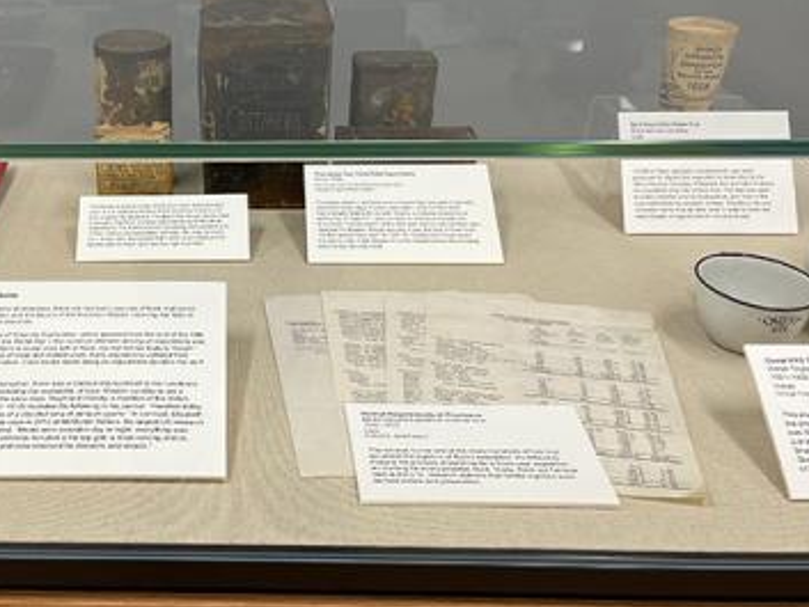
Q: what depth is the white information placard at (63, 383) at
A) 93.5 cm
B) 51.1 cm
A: A
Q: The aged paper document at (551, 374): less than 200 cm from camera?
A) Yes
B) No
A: A
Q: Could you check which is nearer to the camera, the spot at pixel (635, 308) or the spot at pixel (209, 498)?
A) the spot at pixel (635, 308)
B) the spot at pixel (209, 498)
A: B
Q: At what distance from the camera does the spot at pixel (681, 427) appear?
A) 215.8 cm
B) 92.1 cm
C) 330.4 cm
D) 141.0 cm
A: B
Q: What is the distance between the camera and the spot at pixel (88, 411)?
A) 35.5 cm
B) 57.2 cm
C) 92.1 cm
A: C
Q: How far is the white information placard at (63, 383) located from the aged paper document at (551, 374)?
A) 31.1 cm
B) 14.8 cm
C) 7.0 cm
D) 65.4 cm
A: A
